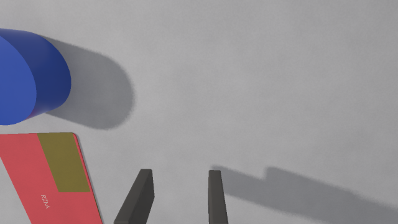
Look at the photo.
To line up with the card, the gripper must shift left.
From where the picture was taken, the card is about 0.119 m away.
